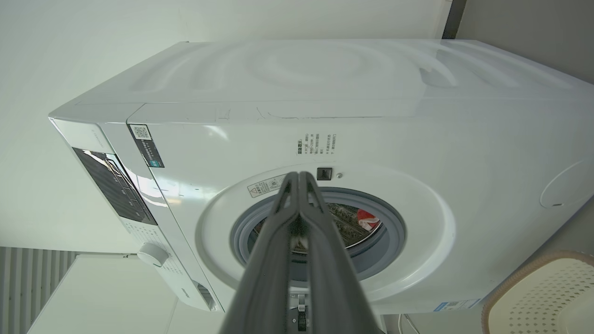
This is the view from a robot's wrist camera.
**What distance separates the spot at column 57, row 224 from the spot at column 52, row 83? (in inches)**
I'd say 36 inches.

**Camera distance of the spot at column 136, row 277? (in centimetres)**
Maybe 128 centimetres.

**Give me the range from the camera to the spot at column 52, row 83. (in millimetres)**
About 805 millimetres from the camera.

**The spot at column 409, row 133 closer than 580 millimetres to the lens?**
yes

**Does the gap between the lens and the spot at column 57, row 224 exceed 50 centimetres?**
yes

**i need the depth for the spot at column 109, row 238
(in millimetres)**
Its depth is about 1323 millimetres.

